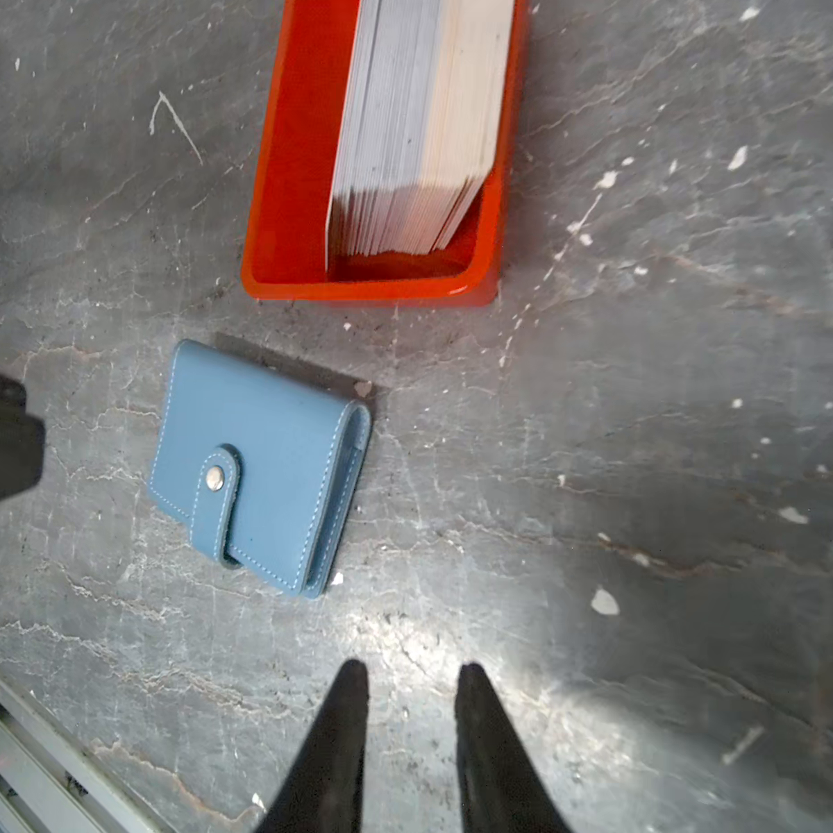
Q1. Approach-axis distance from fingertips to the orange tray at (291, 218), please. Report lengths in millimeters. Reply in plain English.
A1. In the pointing direction, the distance still to close between the jaws and the orange tray is 137 mm.

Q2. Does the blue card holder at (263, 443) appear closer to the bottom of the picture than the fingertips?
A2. No.

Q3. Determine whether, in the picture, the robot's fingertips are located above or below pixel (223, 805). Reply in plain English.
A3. The robot's fingertips appear above pixel (223, 805) in the picture.

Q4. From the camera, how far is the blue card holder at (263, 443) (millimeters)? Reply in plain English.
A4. Relative to the camera, the blue card holder sits at a depth of 190 mm.

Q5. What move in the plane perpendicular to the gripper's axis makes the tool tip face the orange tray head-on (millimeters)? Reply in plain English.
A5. Pointing the fingers straight at the orange tray calls for a shift of 46 mm to the left and 70 mm up.

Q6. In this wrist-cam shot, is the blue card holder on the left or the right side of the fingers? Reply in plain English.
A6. To center on the blue card holder, the arm must translate left.

